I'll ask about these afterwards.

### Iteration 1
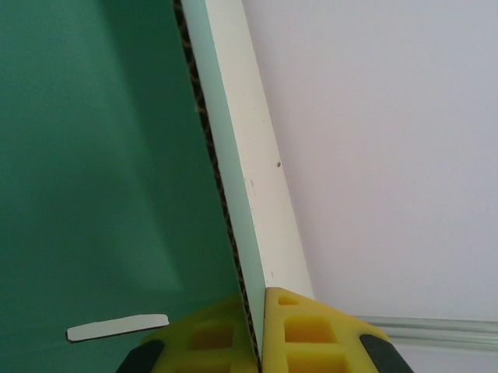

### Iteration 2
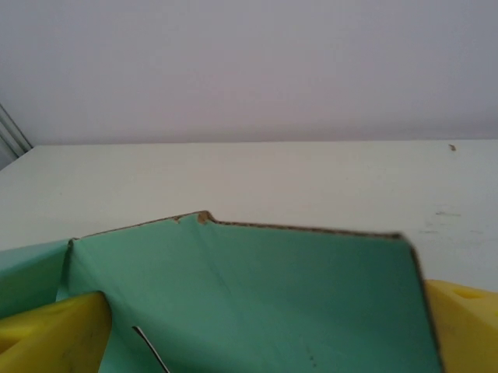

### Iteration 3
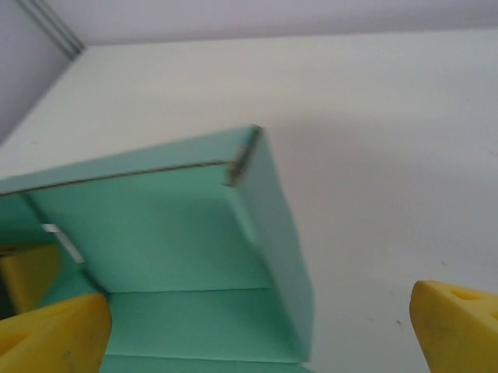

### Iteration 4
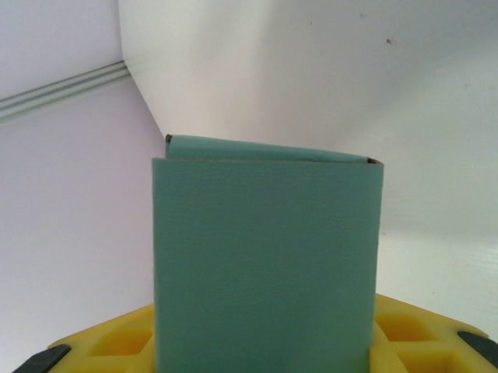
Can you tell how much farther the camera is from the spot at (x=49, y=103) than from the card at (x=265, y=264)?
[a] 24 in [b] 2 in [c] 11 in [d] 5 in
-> [a] 24 in
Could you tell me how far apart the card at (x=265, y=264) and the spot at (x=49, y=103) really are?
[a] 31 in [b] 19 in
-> [a] 31 in
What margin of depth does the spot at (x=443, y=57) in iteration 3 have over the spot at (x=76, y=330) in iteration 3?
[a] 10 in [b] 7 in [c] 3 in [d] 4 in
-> [a] 10 in
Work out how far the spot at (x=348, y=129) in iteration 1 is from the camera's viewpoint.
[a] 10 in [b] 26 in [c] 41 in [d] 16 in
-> [d] 16 in
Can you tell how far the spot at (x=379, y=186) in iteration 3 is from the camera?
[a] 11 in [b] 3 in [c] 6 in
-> [a] 11 in
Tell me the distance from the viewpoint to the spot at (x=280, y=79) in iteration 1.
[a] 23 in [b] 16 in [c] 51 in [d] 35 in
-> [b] 16 in
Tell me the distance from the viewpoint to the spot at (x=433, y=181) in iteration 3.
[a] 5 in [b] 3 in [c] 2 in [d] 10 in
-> [d] 10 in
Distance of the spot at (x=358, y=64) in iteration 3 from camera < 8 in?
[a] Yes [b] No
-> [b] No
